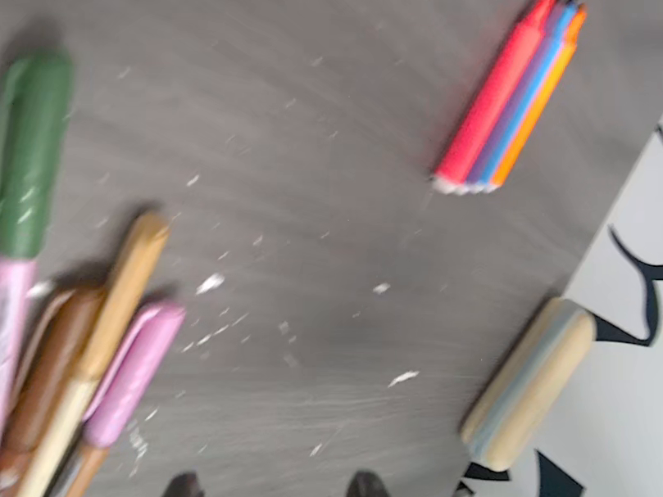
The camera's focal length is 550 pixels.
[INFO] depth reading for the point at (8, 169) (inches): 5.6
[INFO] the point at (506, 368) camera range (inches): 23.0
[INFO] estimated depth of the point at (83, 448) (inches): 8.4
